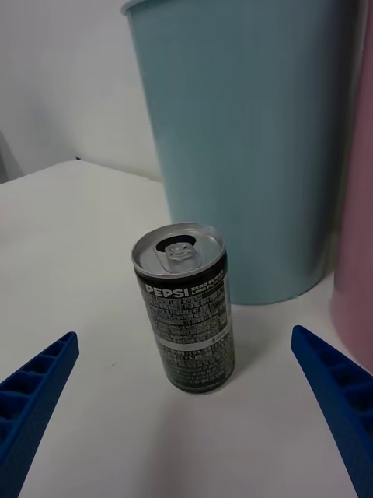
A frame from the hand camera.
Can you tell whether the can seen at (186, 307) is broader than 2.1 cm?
yes

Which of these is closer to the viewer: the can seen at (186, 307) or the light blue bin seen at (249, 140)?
the can

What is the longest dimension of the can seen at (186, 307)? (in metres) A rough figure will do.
approx. 0.11 m

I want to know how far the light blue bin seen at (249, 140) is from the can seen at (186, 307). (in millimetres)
approx. 107 mm

